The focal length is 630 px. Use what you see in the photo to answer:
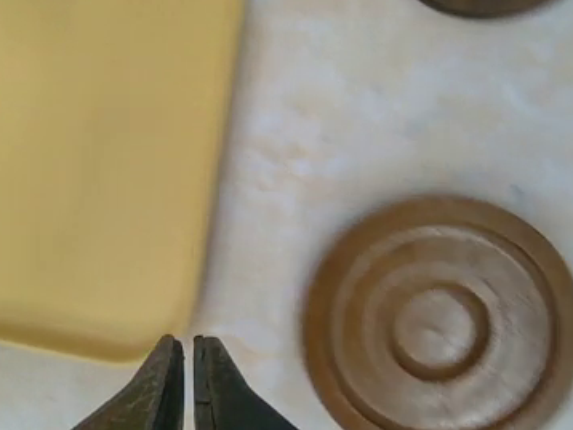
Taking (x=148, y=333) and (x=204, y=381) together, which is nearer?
(x=204, y=381)

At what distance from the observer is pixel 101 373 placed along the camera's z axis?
0.274m

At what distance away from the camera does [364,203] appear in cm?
27.1

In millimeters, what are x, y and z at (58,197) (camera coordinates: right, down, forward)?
(-104, -8, 277)

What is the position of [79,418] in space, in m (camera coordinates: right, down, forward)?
(-0.095, 0.094, 0.274)

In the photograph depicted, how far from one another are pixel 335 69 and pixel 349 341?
4.48 inches

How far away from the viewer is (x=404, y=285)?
0.259 meters

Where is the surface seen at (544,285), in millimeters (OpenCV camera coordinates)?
(99, 28, 254)

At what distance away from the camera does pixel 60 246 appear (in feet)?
0.907

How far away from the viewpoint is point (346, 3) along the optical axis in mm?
275

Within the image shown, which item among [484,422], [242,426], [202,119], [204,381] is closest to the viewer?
[242,426]

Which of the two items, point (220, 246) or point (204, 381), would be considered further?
point (220, 246)

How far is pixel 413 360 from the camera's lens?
10.17 inches

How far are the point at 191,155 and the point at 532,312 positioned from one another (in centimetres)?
15.2

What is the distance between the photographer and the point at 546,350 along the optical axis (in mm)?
253

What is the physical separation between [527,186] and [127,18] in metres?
0.184

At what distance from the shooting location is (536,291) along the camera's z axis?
0.834ft

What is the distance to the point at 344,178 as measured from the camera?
10.70 inches

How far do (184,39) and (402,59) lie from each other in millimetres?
93

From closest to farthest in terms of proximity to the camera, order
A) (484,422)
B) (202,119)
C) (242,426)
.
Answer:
1. (242,426)
2. (484,422)
3. (202,119)

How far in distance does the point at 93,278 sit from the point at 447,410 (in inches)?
6.32

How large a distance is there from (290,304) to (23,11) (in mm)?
181

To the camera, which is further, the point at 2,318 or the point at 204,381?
the point at 2,318
